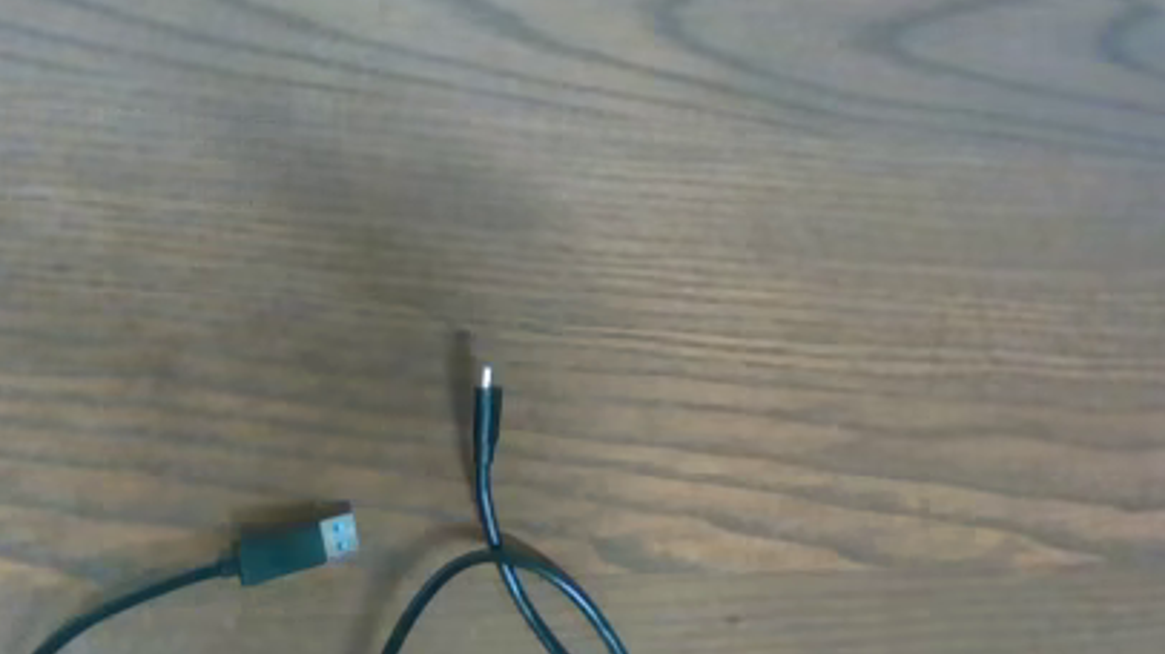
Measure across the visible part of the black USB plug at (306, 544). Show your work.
Actual size ≈ 3.9 cm
Edges: (233, 563), (353, 533)
Size in pixels = √((353 - 233)² + (563 - 533)²) = 124 px
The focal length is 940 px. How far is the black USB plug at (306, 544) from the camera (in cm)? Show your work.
Depth = focal length × actual size / size in pixels = 940 × 3.9 / 124 = 29.6 cm
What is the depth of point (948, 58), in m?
0.435
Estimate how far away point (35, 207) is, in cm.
32.1
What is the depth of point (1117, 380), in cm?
39.3
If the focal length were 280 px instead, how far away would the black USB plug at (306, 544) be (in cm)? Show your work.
Depth = focal length × actual size / size in pixels = 280 × 3.9 / 124 = 8.8 cm
